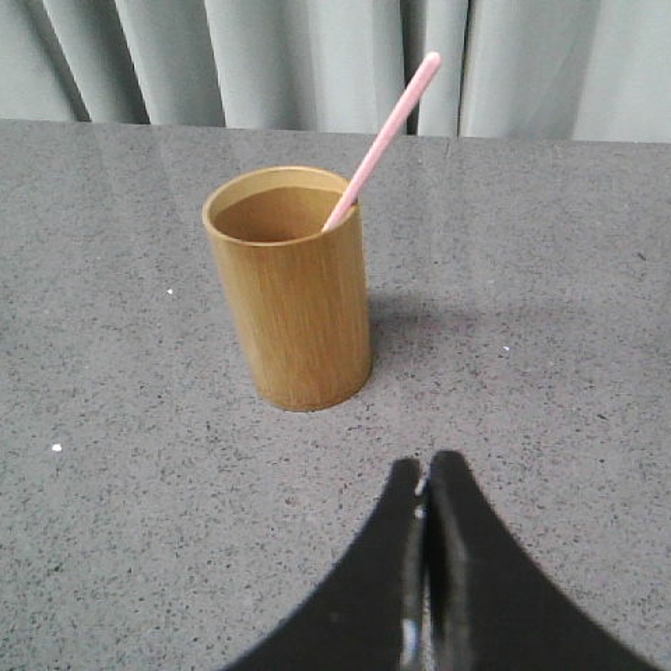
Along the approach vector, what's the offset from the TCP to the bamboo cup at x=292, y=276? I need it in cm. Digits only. 24.0
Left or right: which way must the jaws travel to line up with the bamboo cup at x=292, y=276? left
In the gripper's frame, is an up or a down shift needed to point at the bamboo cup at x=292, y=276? down
